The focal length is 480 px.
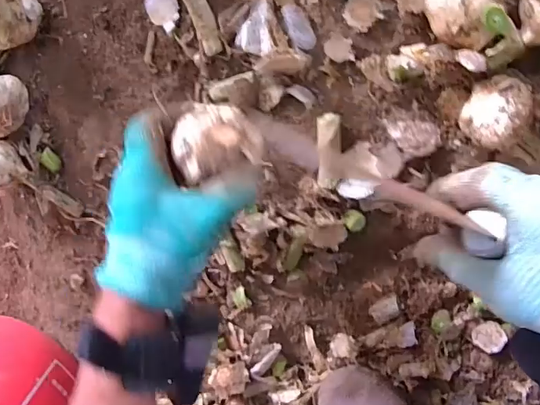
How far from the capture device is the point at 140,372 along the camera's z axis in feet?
0.835

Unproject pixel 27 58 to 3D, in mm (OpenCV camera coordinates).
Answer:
(-239, -137, 414)

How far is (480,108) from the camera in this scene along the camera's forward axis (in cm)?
31.9

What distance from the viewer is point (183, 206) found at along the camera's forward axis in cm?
26.3

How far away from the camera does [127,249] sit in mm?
260

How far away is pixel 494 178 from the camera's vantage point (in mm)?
215

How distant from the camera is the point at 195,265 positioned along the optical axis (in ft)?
0.856

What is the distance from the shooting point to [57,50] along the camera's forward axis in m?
0.406

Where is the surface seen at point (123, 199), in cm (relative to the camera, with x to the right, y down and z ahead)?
(-8.4, -0.1, 26.8)

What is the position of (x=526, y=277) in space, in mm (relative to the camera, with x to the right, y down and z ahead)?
(121, 37, 204)

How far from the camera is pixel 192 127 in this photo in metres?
0.288

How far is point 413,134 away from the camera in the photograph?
0.360 meters

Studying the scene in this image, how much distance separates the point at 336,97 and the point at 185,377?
0.781 ft
